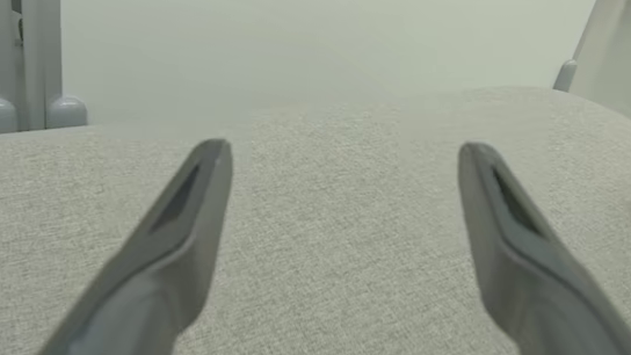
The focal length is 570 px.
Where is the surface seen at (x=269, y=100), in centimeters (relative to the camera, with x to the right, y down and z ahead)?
(-6.5, -11.1, 79.8)

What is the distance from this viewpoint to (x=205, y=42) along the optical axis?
69.7 cm

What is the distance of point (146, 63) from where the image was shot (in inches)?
26.50

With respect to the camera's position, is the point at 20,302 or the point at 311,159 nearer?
the point at 20,302

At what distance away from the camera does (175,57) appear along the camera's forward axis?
688 mm

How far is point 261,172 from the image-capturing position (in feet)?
1.135

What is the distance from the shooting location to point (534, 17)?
99.9 centimetres

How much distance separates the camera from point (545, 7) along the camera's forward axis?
3.275ft

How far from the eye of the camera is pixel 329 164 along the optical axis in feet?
1.214

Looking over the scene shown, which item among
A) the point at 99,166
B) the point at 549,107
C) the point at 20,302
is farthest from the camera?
the point at 549,107

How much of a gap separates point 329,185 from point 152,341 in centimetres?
27.4

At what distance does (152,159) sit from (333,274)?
0.450 feet

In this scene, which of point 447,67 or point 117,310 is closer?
point 117,310

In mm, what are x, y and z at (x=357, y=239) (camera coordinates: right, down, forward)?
(23, 32, 302)

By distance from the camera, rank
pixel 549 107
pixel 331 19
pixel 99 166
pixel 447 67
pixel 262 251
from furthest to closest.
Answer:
pixel 447 67, pixel 331 19, pixel 549 107, pixel 99 166, pixel 262 251

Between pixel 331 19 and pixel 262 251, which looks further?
pixel 331 19

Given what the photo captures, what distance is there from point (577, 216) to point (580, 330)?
0.326 meters

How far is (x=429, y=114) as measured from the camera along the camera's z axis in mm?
470

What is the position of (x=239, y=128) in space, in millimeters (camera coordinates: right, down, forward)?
(-54, -36, 400)

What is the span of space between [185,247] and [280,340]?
0.168 metres

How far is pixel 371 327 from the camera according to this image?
0.253 m

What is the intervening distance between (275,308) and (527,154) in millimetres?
265

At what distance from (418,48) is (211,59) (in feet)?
1.144
